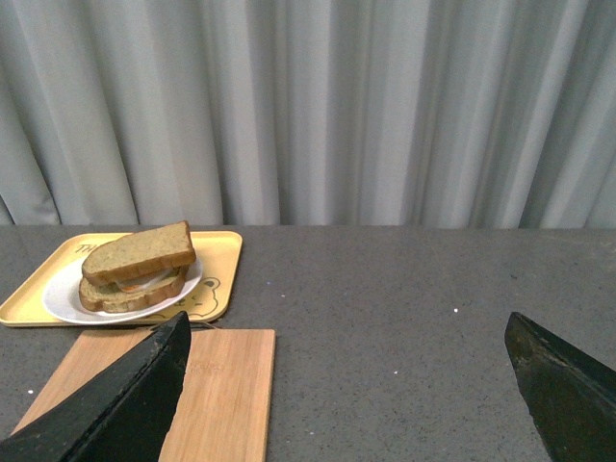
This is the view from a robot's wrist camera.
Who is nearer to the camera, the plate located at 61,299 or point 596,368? point 596,368
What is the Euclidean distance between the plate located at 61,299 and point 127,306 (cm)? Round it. about 11 cm
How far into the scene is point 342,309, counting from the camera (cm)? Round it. about 53 cm
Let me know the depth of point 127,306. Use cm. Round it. about 48 cm
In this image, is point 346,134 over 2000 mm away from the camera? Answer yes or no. no
